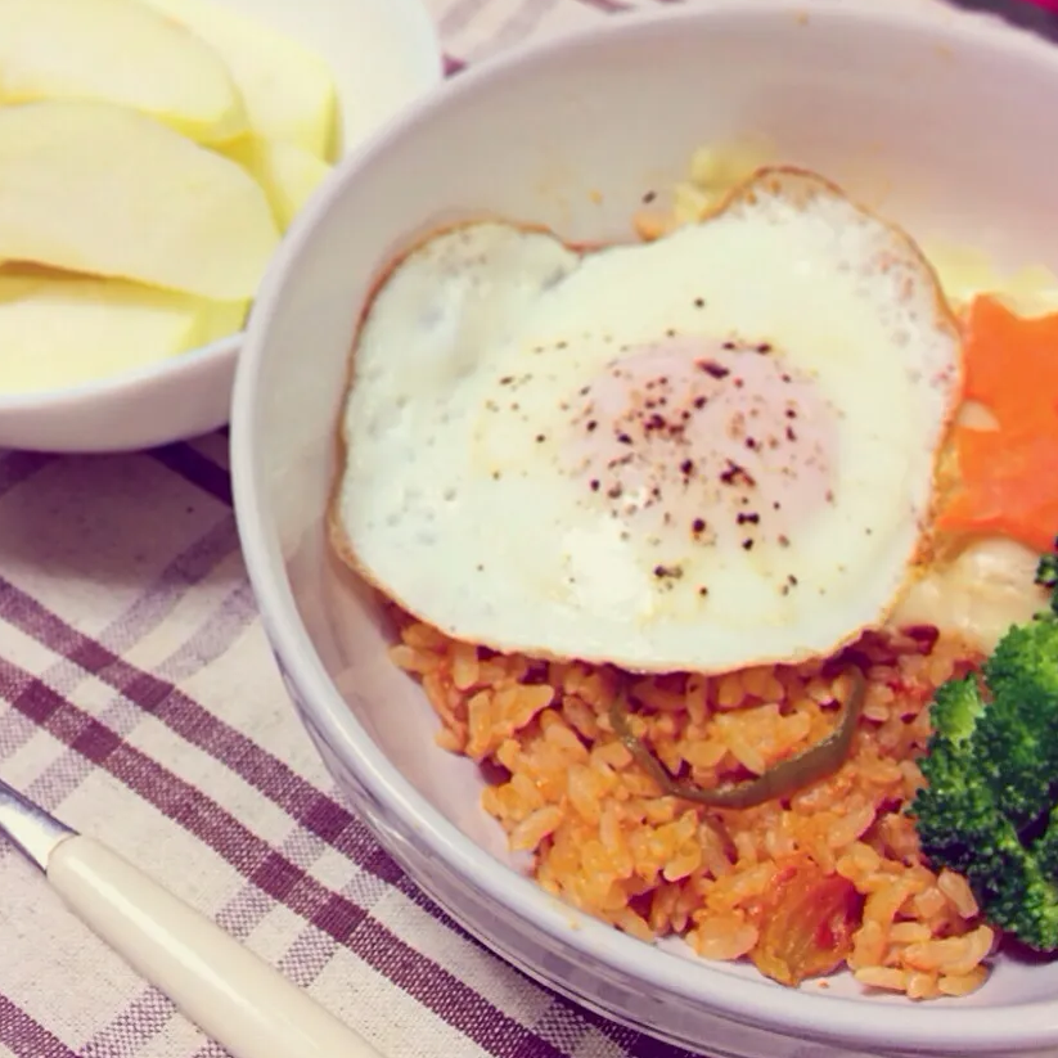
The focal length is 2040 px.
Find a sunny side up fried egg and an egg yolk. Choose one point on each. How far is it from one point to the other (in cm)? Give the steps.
Sunny side up fried egg: pixel (651, 436), depth: about 33.2 cm
Egg yolk: pixel (705, 441), depth: about 33.3 cm
Gap in the image plane: about 0.9 cm
Depth gap = 33.3 - 33.2 = 0.1 cm
Straight-line distance = sqrt(gap in the image plane^2 + depth gap^2) = sqrt(0.9^2 + 0.1^2) = 0.9 cm
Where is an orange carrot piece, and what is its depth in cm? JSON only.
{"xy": [1025, 358], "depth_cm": 34.6}
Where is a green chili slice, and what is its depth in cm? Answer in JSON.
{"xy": [768, 779], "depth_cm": 30.8}
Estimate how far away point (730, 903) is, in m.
0.295
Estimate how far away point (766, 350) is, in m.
0.345
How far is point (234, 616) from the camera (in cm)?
35.0
